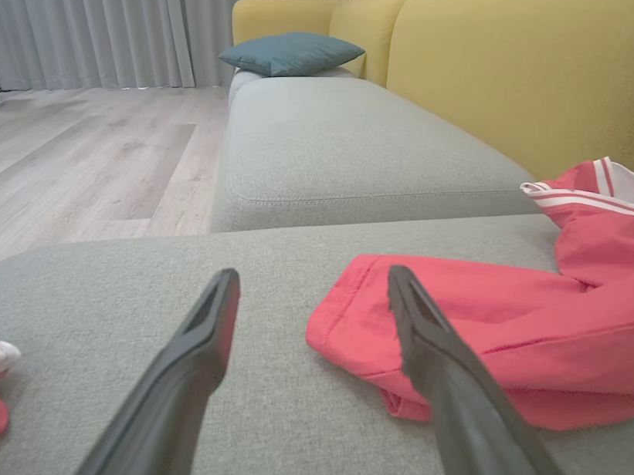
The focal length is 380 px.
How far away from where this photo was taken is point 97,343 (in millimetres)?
251

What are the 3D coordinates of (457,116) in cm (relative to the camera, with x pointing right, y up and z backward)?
(36.4, 31.4, -98.7)

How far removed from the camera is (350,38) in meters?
1.98

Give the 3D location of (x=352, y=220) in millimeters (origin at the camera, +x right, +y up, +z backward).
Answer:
(53, 25, -572)

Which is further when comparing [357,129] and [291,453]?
[357,129]

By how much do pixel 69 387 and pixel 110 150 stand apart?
1860mm

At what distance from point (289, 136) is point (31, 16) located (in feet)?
11.80

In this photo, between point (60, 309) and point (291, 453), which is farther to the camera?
point (60, 309)

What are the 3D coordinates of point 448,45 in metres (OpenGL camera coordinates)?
(0.357, 0.525, -1.035)

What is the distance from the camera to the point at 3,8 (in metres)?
2.92

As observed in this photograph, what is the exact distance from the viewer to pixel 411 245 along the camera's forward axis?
1.201 ft

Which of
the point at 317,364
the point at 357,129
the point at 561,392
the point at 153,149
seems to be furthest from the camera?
the point at 153,149

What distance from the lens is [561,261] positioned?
309 millimetres

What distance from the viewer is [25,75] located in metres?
3.18

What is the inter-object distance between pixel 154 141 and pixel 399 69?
127.9 cm

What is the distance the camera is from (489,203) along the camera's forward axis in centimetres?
60.9

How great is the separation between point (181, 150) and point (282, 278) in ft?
5.54

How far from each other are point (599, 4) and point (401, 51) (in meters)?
0.85

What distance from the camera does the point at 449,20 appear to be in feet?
3.38

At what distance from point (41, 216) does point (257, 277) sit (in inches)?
48.39

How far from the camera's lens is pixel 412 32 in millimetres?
1273

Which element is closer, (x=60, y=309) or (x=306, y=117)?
(x=60, y=309)

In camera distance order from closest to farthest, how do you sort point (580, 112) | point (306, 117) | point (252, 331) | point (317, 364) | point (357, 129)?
1. point (317, 364)
2. point (252, 331)
3. point (580, 112)
4. point (357, 129)
5. point (306, 117)
